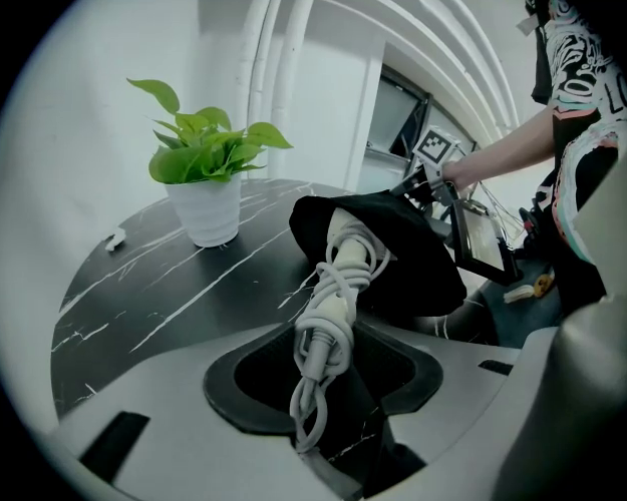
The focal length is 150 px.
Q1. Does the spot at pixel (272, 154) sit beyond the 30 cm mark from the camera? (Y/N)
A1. Y

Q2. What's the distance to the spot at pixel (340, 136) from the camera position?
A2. Around 86.4 cm

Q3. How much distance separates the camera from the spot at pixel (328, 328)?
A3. Around 8.2 cm

